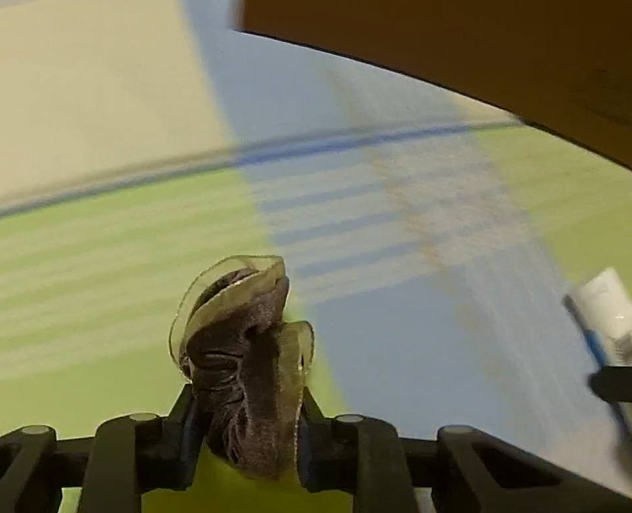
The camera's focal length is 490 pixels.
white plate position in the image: not found
